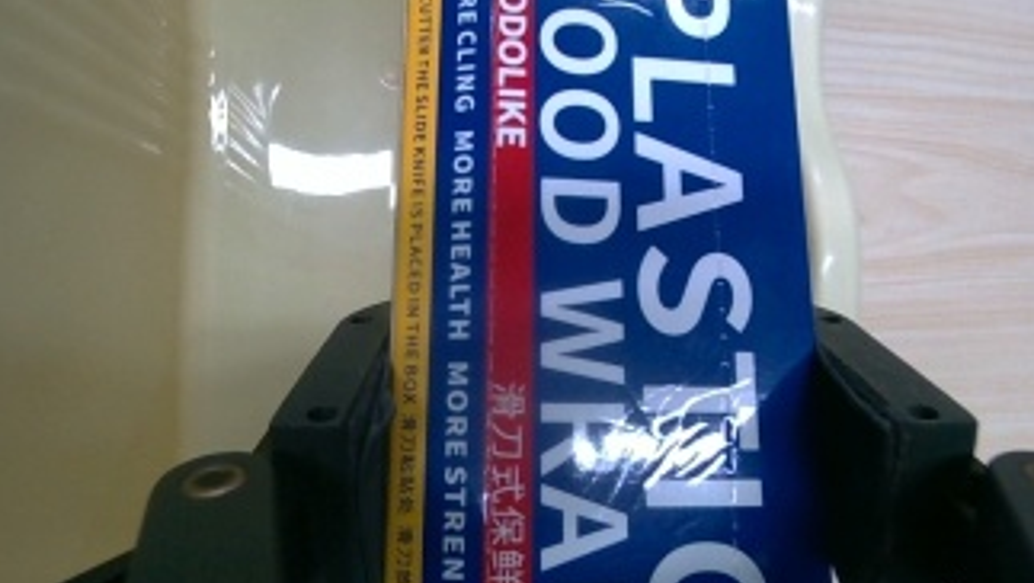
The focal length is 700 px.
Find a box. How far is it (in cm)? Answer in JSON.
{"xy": [606, 562], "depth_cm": 8.3}
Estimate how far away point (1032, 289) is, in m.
0.32
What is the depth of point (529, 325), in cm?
8.9
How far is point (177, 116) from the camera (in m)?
0.23
